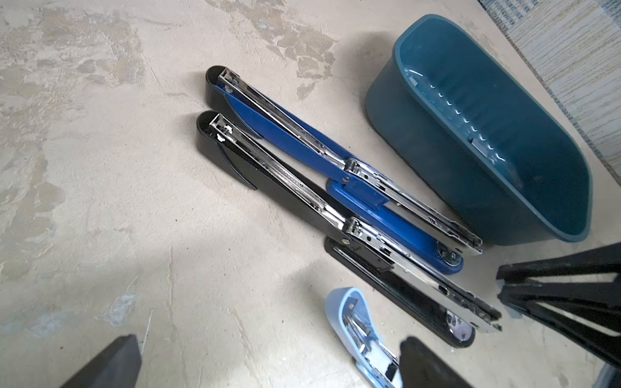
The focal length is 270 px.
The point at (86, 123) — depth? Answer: Approx. 18.0cm.
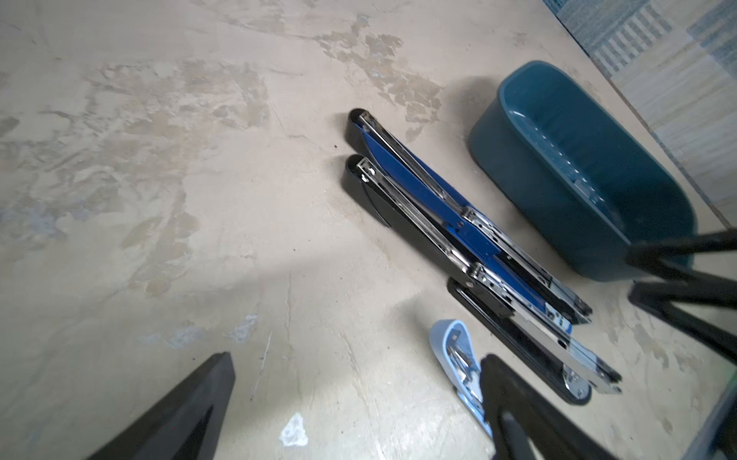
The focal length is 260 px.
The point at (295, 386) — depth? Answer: Approx. 17.4cm.
